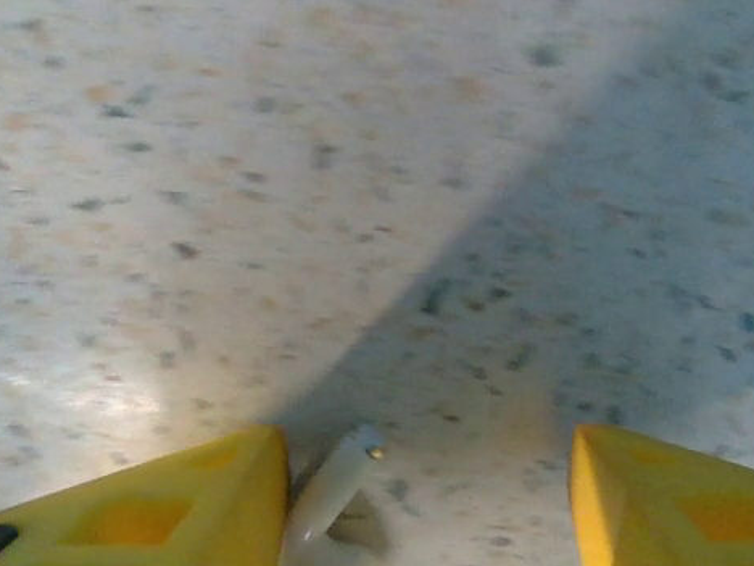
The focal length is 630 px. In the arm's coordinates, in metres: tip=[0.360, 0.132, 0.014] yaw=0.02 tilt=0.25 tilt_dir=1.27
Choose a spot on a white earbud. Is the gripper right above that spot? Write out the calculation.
White earbud: at (324, 494)
Where the gripper would land: (427, 447)
Gap right in the image ≈ -0.015 m
Gap up in the image ≈ -0.006 m
Image right, in the arm's axes = (cos(yaw), sin(yaw)) = (cos(0.02), sin(0.02)) = (1.000, 0.020)
Image up, in the arm's axes = (-sin(yaw), cos(yaw)) = (-0.020, 1.000)
Move = gap right × image right + gap up × image up = -0.015 × (1.000, 0.020) + (-0.006) × (-0.020, 1.000) = (-0.015, -0.006) m
Target = tip + move = (0.360, 0.132) + (-0.015, -0.006) = (0.345, 0.126) m
Length of the move = √((-0.015)² + (-0.006)²) = 0.016 m
Lined up (within 0.02 m)? 0.016 < 0.02, so yes
